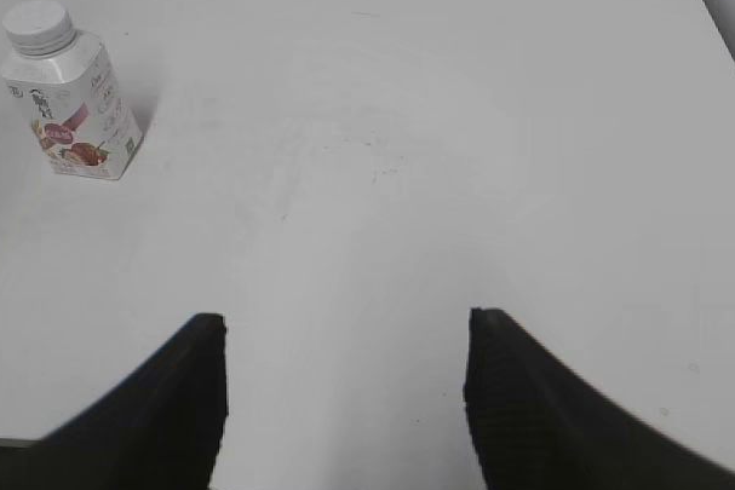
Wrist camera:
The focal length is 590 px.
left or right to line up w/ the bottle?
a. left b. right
a
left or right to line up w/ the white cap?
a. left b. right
a
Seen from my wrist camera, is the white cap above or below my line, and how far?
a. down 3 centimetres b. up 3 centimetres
b
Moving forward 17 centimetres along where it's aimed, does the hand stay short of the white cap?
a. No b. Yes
b
